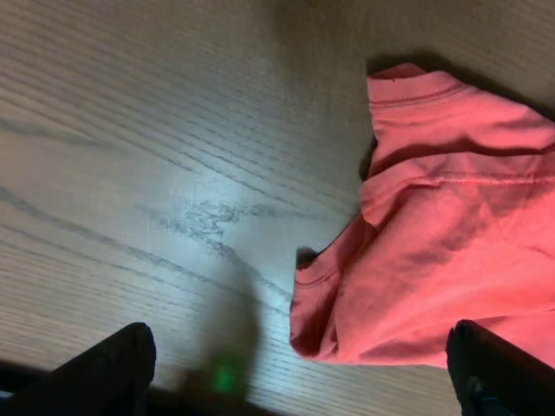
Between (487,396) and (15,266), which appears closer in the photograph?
(487,396)

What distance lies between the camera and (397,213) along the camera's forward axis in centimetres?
25.0

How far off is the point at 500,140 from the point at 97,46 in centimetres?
25.8

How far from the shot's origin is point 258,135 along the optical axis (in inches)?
9.74

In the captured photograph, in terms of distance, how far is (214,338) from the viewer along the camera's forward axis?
30.2cm

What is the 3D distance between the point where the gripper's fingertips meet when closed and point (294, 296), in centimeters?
19.6

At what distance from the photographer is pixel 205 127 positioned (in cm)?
24.6

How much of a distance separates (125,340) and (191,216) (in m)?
0.19

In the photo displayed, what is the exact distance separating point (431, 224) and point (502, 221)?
46 millimetres

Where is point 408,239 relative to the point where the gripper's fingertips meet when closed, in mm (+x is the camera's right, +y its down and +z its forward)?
(83, -13, 152)

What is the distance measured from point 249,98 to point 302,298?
0.497ft

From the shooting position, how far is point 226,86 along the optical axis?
23.7cm

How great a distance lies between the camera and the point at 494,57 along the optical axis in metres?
0.23

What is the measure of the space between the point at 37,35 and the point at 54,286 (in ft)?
0.57

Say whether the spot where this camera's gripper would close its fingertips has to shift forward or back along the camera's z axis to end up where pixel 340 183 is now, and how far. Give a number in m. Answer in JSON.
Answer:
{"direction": "forward", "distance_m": 0.162}

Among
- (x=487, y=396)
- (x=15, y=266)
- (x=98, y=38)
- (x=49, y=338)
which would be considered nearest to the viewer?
(x=487, y=396)

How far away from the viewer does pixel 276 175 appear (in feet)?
0.84

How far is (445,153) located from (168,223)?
195mm

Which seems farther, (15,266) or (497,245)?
(15,266)

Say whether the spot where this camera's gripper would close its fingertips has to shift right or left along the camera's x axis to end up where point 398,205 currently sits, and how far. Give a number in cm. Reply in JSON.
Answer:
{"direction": "right", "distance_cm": 7.7}

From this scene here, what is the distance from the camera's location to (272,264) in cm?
27.9

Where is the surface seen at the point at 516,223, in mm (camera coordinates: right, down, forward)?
(158, 10, 237)

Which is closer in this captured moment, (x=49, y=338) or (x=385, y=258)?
(x=385, y=258)

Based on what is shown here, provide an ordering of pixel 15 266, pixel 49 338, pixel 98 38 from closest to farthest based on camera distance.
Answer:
pixel 98 38
pixel 15 266
pixel 49 338

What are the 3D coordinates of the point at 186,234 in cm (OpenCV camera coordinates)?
(-6.4, 1.8, 27.2)

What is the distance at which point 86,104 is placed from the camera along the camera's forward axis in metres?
0.24

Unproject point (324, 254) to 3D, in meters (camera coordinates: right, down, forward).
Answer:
(0.035, 0.034, 0.274)
